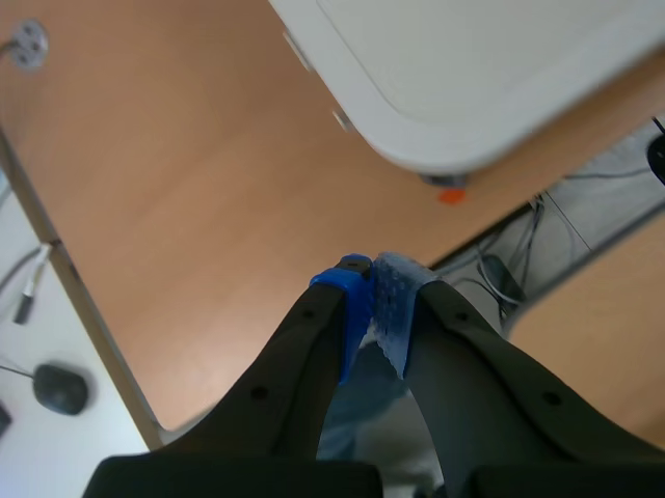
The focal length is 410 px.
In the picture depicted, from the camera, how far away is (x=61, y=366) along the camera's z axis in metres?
0.598

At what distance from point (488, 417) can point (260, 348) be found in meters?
0.465

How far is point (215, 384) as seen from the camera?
53.2 centimetres

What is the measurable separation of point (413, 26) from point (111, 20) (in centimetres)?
52.6

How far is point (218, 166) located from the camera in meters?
0.519

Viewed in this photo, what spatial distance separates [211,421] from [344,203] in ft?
1.387

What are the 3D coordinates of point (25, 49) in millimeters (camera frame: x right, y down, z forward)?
(-464, -312, 606)

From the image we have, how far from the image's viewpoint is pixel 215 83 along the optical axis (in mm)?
515

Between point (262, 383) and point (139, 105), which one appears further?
point (139, 105)

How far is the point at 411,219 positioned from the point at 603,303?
0.200 metres

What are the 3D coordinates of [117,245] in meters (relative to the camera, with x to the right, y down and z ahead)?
(-0.304, -0.016, 0.568)

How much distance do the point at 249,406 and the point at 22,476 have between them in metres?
0.810

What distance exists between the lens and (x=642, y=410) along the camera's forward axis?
36.9cm

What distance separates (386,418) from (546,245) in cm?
66.8

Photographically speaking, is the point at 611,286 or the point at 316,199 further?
the point at 316,199

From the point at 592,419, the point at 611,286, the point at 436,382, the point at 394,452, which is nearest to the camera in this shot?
the point at 592,419

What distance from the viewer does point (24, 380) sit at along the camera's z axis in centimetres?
62.4

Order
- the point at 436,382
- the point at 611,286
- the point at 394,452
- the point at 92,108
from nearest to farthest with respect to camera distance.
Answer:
the point at 436,382, the point at 611,286, the point at 92,108, the point at 394,452

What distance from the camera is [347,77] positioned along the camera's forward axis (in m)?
0.227

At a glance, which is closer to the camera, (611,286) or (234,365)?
(611,286)

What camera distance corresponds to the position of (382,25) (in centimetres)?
22.1

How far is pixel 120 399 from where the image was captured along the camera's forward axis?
56.7 centimetres

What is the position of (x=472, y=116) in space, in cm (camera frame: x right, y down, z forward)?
(7.0, -7.2, 20.9)
